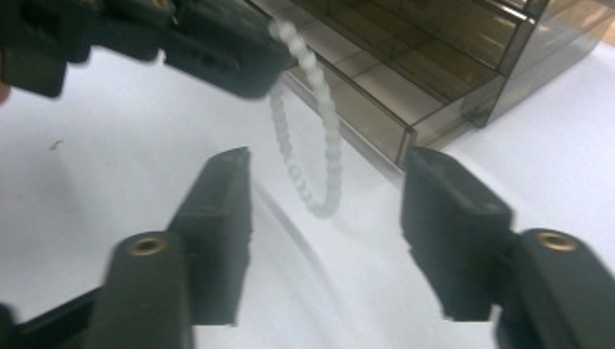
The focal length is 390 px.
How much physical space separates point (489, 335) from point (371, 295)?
0.166 ft

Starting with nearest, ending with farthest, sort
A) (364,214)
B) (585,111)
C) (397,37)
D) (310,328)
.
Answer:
1. (310,328)
2. (364,214)
3. (585,111)
4. (397,37)

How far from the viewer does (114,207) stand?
20.2 cm

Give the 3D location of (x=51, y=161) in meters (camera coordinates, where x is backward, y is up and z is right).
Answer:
(-0.220, 0.007, -0.146)

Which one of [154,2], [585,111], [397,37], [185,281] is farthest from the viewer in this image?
[397,37]

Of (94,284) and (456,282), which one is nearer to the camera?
(456,282)

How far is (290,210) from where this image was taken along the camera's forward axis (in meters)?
0.202

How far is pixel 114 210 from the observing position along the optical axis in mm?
201

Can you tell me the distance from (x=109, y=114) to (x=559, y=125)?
11.05 inches

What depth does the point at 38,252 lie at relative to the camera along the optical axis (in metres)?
0.185

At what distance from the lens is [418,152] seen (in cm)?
10.0

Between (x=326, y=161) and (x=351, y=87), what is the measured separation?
0.043m

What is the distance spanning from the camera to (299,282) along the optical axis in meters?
0.177

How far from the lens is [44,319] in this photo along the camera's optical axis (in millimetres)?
62

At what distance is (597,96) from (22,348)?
321 mm

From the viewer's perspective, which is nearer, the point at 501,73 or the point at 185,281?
the point at 185,281

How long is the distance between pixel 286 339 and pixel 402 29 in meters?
0.228

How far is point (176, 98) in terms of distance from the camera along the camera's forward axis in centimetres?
25.6

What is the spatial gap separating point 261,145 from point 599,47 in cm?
26.6

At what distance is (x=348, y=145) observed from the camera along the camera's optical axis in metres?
0.231

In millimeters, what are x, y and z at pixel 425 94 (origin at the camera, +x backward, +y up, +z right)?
(-258, 52, 77)

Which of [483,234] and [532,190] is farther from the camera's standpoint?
[532,190]

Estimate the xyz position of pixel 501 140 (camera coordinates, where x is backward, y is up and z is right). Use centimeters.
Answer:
(-23.6, 2.0, 11.5)
